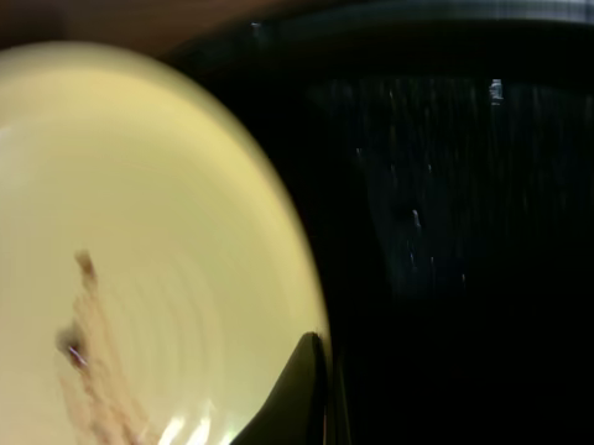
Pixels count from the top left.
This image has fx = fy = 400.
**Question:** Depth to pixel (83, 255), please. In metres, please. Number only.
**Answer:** 0.119

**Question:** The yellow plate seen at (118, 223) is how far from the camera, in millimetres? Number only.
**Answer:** 113

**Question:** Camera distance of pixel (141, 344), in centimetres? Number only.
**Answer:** 11.6

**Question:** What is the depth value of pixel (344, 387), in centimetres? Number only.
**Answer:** 6.7

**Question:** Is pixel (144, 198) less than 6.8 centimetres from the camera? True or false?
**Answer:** false

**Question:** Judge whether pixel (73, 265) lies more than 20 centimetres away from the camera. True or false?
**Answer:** false

